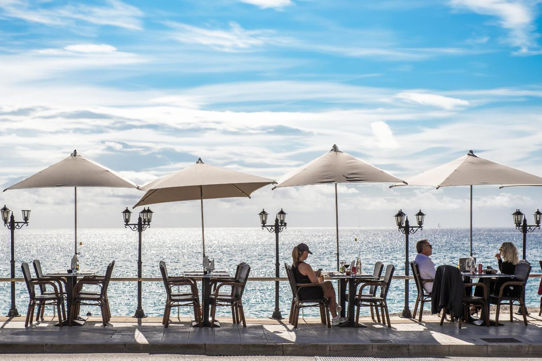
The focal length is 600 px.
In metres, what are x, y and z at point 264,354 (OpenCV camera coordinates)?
(-0.09, 2.20, 7.63)

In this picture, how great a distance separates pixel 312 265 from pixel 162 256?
99.6 ft

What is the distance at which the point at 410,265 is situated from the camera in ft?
31.1

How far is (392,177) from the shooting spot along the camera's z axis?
356 inches

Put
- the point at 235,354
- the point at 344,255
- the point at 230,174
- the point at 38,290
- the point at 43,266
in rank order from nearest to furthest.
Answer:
1. the point at 235,354
2. the point at 230,174
3. the point at 38,290
4. the point at 43,266
5. the point at 344,255

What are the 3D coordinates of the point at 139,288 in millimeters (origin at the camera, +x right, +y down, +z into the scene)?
(-2315, 1905, 10656)

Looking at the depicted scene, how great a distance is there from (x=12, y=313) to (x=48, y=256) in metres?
71.5

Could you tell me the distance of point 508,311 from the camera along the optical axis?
14.6 m

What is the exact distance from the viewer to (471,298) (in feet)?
29.7

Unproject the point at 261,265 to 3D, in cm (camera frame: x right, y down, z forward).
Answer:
(-86, 804, 5716)

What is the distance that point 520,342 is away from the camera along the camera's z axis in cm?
783

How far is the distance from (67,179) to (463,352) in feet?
20.0

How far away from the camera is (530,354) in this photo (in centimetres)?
763

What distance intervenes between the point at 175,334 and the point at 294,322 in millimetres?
1778

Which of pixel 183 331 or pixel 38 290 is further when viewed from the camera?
pixel 38 290

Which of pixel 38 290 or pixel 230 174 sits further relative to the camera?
pixel 38 290

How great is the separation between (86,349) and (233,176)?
3.19m

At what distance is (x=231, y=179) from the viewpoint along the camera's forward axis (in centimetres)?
898

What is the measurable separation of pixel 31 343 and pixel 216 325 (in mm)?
2645

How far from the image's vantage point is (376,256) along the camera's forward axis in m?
69.9

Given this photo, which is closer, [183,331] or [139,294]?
[183,331]

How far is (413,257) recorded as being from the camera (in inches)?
2783

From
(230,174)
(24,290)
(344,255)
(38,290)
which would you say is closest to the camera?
(230,174)
